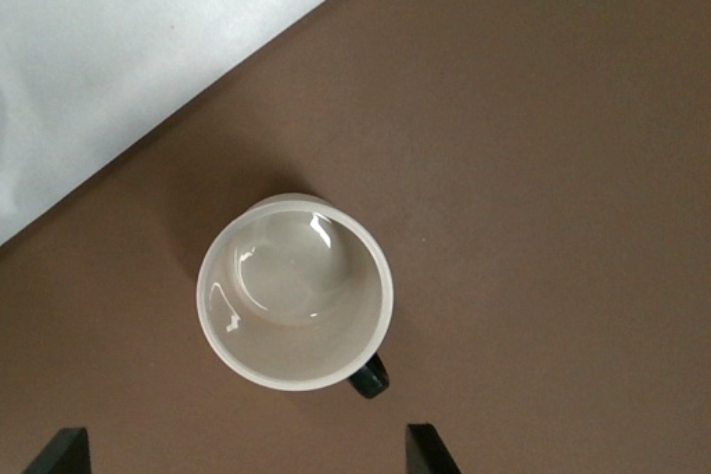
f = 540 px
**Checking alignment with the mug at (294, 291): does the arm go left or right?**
right

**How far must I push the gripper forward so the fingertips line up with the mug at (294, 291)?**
177 mm

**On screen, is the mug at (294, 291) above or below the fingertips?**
above

